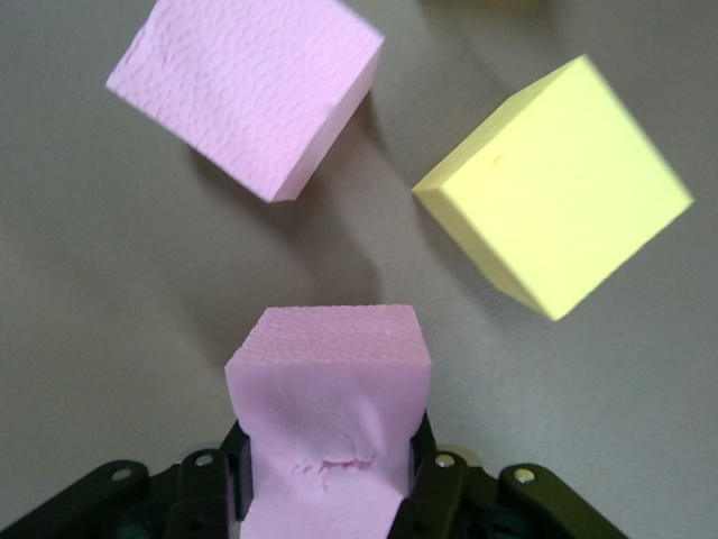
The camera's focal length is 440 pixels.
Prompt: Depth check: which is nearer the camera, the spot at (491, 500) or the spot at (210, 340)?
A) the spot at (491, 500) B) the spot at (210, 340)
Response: A

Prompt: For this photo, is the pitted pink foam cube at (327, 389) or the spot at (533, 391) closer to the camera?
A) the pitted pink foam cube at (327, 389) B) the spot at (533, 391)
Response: A

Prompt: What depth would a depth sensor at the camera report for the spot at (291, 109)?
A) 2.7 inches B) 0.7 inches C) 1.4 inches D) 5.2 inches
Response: D

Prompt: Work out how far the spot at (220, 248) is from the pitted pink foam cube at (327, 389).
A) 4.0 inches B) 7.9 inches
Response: A

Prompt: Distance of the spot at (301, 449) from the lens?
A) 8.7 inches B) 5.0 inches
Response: B

